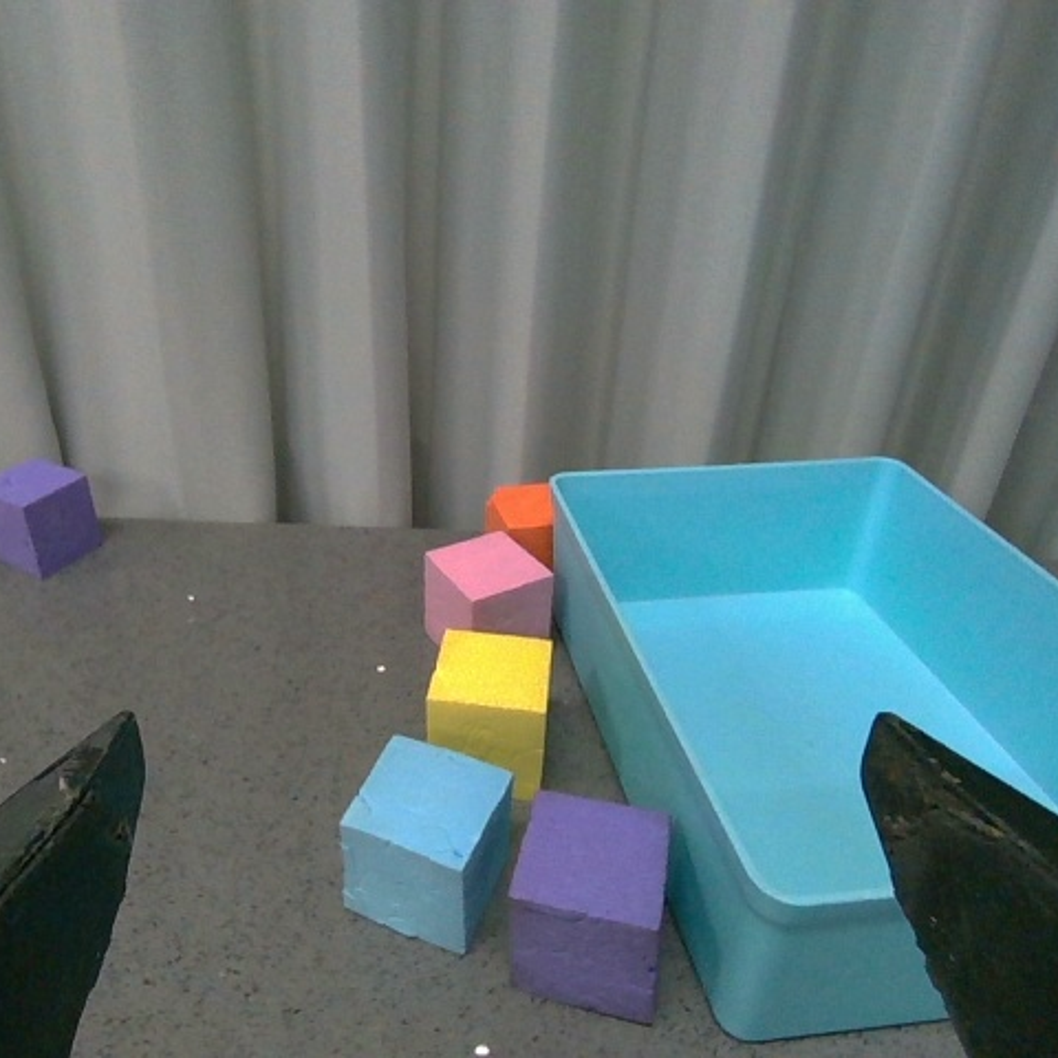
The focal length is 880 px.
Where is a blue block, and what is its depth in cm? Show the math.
Pixel: (424, 832)
Edge pixels: (392, 930), (455, 753)
Size in the image = √((455 − 392)² + (930 − 753)²) = 188 px
True size ≈ 8.2 cm
Distance from the camera = focal length × true size / size in the image = 880 × 8.2 / 188 = 38.4 cm
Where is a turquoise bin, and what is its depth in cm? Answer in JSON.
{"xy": [748, 611], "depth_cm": 60.0}
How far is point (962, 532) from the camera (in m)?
0.514
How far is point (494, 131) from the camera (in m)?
0.590
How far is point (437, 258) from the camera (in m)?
0.650
